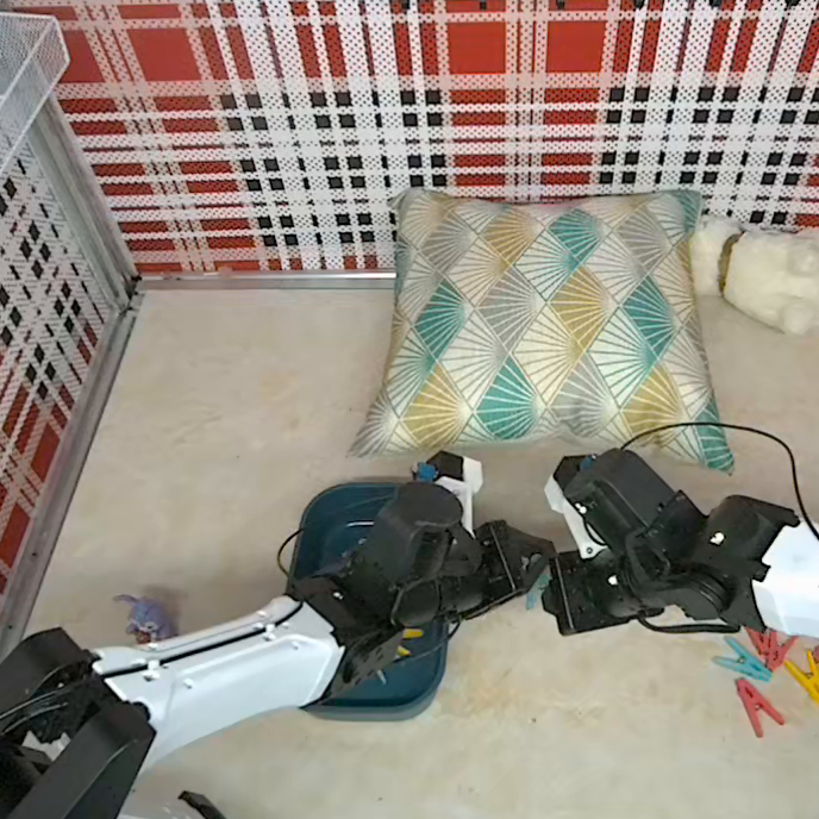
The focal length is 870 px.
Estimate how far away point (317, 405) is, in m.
1.097
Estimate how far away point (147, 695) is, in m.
0.477
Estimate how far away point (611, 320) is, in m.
0.967
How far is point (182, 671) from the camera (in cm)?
50.6
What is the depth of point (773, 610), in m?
0.552
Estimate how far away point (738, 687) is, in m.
0.864
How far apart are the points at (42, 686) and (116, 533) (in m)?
0.577
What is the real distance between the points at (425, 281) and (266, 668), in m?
0.590
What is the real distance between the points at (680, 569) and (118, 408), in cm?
79.9
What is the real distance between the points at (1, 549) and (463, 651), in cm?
54.2
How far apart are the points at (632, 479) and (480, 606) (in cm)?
21.1
